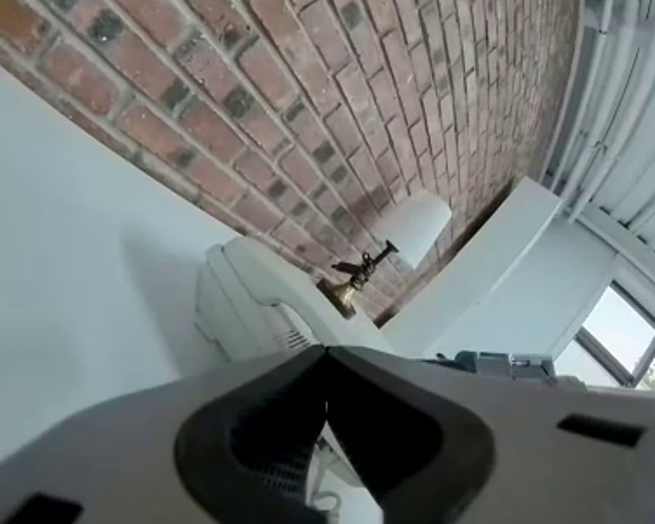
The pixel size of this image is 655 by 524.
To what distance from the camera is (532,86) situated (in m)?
0.780

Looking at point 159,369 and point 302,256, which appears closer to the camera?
point 159,369

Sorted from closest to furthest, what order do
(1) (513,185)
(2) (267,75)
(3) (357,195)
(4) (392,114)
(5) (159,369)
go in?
(5) (159,369), (2) (267,75), (4) (392,114), (3) (357,195), (1) (513,185)

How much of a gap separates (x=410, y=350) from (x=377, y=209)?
0.874 metres

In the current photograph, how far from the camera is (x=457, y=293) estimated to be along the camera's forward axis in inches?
50.34

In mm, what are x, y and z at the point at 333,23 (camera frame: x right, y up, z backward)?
(13, 358, -300)

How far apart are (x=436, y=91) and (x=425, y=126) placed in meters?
0.092

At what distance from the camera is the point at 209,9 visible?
21.0cm

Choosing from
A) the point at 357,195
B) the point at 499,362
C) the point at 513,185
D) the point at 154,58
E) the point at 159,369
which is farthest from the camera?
the point at 513,185

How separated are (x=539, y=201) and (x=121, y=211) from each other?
1.724 metres

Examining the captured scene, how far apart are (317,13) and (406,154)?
418 mm

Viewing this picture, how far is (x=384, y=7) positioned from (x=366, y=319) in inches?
32.95

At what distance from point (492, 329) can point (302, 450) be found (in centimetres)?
223.4

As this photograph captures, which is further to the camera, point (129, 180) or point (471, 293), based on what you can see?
point (471, 293)

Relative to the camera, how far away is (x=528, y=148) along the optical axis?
3.995 ft

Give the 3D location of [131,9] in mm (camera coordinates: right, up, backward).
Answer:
(-219, 270, -164)

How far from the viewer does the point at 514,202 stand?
1.263 m

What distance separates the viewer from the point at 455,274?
4.294ft

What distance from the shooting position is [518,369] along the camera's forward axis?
19.4 centimetres

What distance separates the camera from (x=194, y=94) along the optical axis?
0.280m

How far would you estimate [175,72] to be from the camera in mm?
245

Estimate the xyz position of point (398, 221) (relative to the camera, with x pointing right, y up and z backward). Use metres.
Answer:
(0.168, 0.093, -0.608)

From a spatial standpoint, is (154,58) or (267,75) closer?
(154,58)
